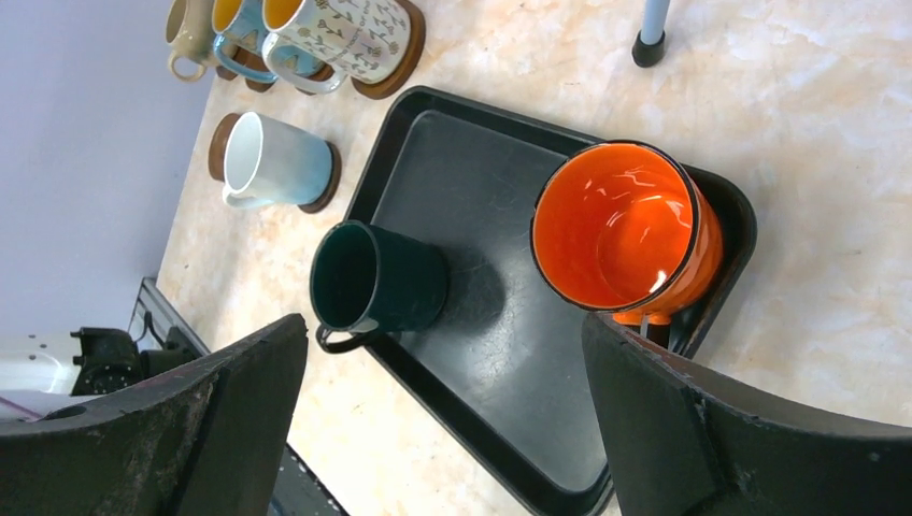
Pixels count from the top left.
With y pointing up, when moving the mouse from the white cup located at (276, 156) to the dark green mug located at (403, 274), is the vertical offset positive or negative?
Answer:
Negative.
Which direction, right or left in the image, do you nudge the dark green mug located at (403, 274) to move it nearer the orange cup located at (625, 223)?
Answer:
Right.
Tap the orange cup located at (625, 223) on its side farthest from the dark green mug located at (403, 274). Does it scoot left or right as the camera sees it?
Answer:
Left.
